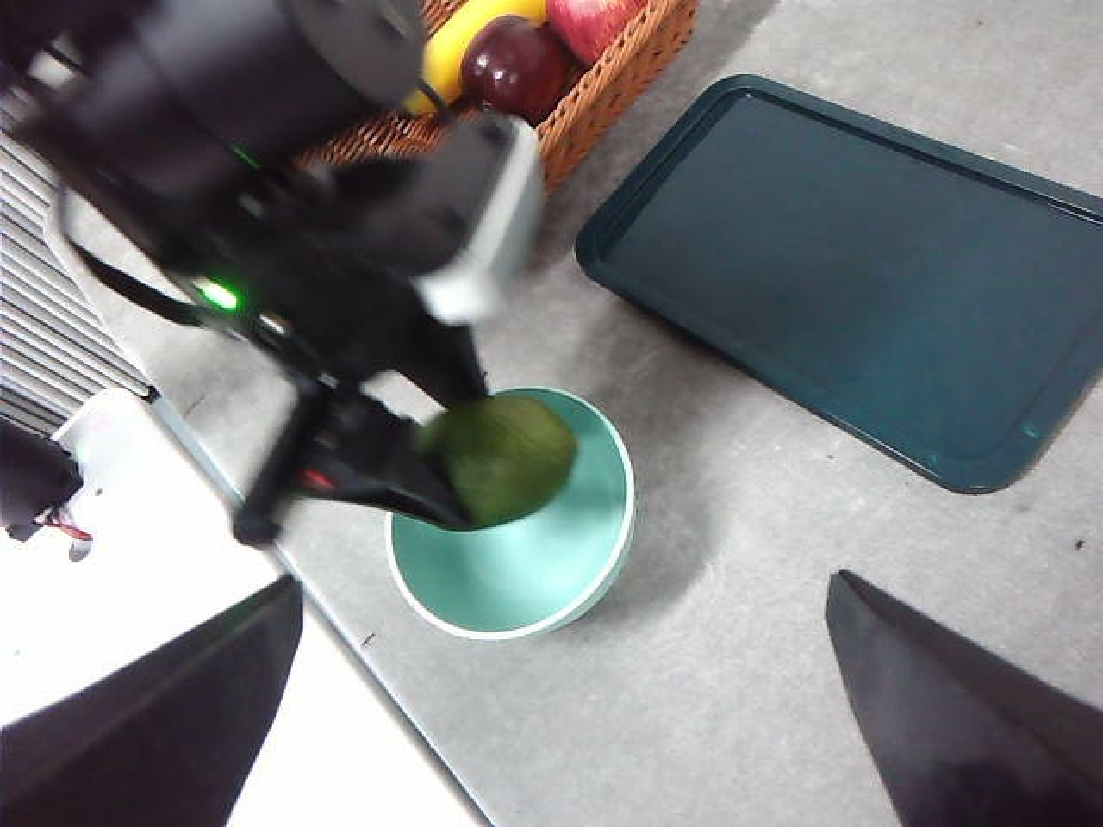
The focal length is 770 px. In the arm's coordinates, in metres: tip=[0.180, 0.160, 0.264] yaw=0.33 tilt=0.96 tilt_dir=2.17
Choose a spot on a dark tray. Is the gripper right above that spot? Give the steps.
Dark tray: at (893, 276)
Where the gripper would land: (770, 771)
Gap right in the image ~ 0.090 m
Gap up in the image ~ 0.223 m
Image right, in the arm's axes = (cos(yaw), sin(yaw)) = (cos(0.33), sin(0.33)) = (0.946, 0.324)
Image up, in the arm's axes = (-sin(yaw), cos(yaw)) = (-0.324, 0.946)
Move = gap right * image right + gap up * image up = 0.090 * (0.946, 0.324) + 0.223 * (-0.324, 0.946) = (0.013, 0.240) m
Goal = tip + move = (0.180, 0.160) + (0.013, 0.240) = (0.193, 0.400) m
Distance to move = sqrt(0.013**2 + 0.240**2) = 0.240 m
Lined up (within 0.02 m)? 0.240 >= 0.02, so no
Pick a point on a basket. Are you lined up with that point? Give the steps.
Basket: at (660, 30)
Where the gripper would land: (770, 771)
Gap right in the image ~ -0.006 m
Gap up in the image ~ 0.394 m
Image right, in the arm's axes = (cos(yaw), sin(yaw)) = (cos(0.33), sin(0.33)) = (0.946, 0.324)
Image up, in the arm's axes = (-sin(yaw), cos(yaw)) = (-0.324, 0.946)
Move = gap right * image right + gap up * image up = -0.006 * (0.946, 0.324) + 0.394 * (-0.324, 0.946) = (-0.133, 0.371) m
Goal = tip + move = (0.180, 0.160) + (-0.133, 0.371) = (0.047, 0.531) m
Distance to move = sqrt((-0.133)**2 + 0.371**2) = 0.394 m
Lined up (within 0.02 m)? 0.394 >= 0.02, so no
